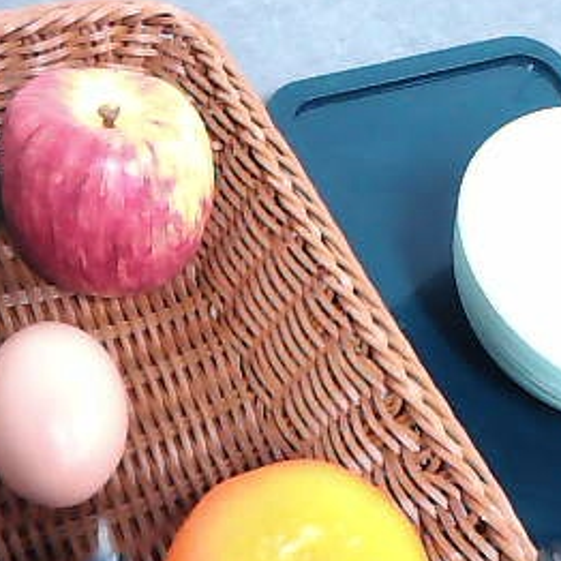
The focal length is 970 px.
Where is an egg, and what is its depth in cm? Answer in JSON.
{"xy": [52, 395], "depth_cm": 28.9}
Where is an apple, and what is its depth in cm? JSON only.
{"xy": [105, 153], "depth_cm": 30.2}
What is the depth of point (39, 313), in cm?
34.7
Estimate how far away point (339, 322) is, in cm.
32.0
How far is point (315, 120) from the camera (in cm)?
43.8
